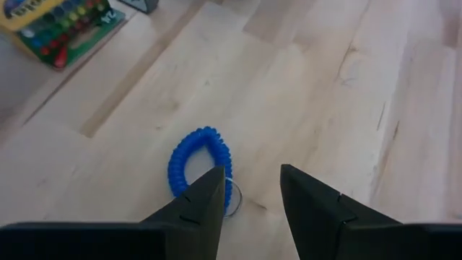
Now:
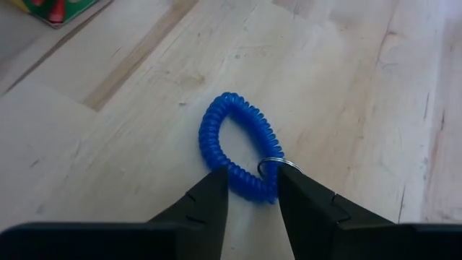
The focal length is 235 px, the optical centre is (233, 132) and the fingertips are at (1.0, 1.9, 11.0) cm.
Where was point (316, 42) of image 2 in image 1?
[279, 65]
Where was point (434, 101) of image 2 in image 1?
[389, 112]
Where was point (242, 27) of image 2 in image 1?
[214, 56]
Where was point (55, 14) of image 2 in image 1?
[58, 61]
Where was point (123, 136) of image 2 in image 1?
[110, 157]
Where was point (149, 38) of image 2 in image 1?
[134, 72]
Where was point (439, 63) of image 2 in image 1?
[398, 76]
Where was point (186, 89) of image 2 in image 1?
[163, 115]
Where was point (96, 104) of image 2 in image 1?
[90, 131]
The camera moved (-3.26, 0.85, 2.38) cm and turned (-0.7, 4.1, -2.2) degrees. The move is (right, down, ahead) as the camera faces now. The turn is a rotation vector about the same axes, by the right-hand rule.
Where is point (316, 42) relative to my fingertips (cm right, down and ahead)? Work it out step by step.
Match in image 1: (279, 65)
Lens distortion: small
Corrected for the turn = (279, 65) rotated by (0.7, -4.1, 2.2) degrees = (264, 64)
Disparity in x = 264 − 316 = -52 px
Pixels from centre = 264 − 233 = 31 px
Depth = (focal length × move right − pixels from centre × move ahead) / disparity = (235 × (-3.26) − 31 × 2.38) / (-52) = (-766.1 − 73.78) / (-52) = -839.88 / (-52) = 16.2 cm
Right of the camera = (x − centre x) × depth / focal length = (316 − 233) × 16.2 / 235 = 5.7 cm
Down from the camera = (y − centre y) × depth / focal length = (42 − 132) × 16.2 / 235 = -6.2 cm
From the fingertips = (right, down, depth) − fingertips = (5.7, -6.2, 16.2) − (1.0, 1.9, 11.0) = (4.7, -8.1, 5.2) cm
Is that point where the fingertips would close? no
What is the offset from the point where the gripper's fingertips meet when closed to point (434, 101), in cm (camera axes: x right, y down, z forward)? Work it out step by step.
Match in image 1: (389, 112)
Lens distortion: small
Corrected for the turn = (389, 112) rotated by (0.7, -4.1, 2.2) degrees = (367, 115)
Disparity in x = 367 − 434 = -67 px
Pixels from centre = 367 − 233 = 134 px
Depth = (focal length × move right − pixels from centre × move ahead) / disparity = (235 × (-3.26) − 134 × 2.38) / (-67) = (-766.1 − 318.92) / (-67) = -1085.02 / (-67) = 16.2 cm
Right of the camera ≈ 14.1 cm
Down from the camera ≈ -2.1 cm
From the fingertips = (right, down, depth) − fingertips = (14.1, -2.1, 16.2) − (1.0, 1.9, 11.0) = (13.1, -4.0, 5.2) cm
Is that point where the fingertips would close? no
